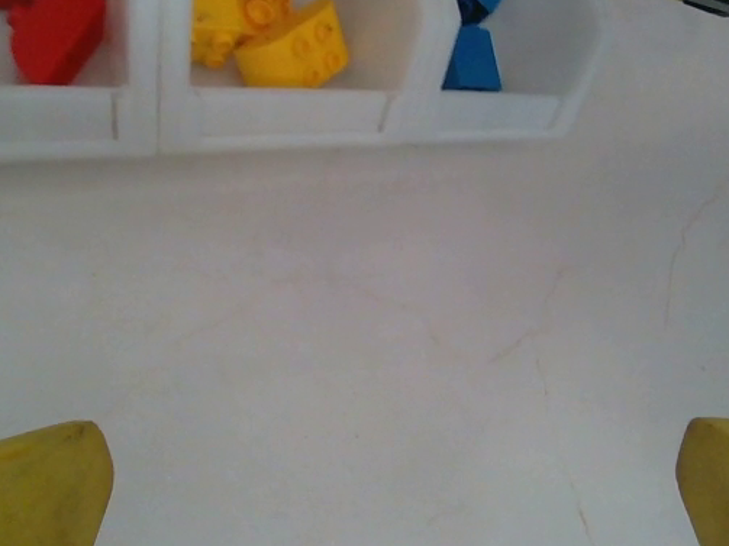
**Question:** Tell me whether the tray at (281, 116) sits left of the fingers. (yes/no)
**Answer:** yes

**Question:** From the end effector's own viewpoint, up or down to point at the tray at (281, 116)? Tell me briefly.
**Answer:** Go up to aim at the tray at (281, 116).

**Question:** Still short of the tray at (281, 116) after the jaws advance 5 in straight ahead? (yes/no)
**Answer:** yes

